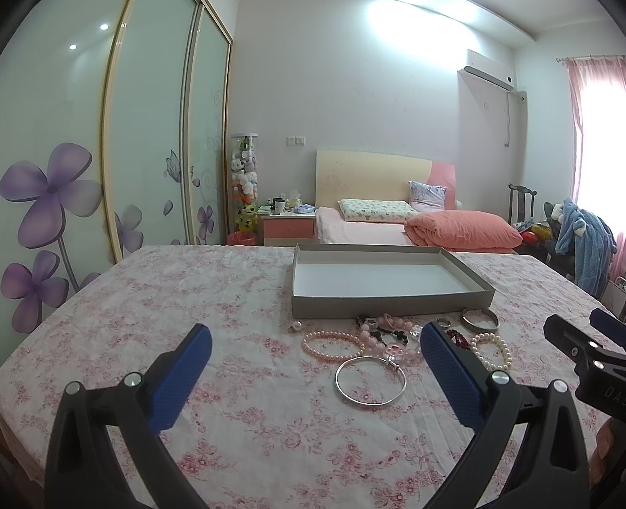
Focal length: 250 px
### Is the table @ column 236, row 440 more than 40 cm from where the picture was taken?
No

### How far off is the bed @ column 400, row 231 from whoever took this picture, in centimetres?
182.4 cm

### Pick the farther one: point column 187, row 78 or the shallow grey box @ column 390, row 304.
Point column 187, row 78

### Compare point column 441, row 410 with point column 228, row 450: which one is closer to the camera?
Point column 228, row 450

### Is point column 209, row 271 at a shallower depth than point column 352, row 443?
No

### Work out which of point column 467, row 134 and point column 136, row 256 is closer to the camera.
Point column 136, row 256

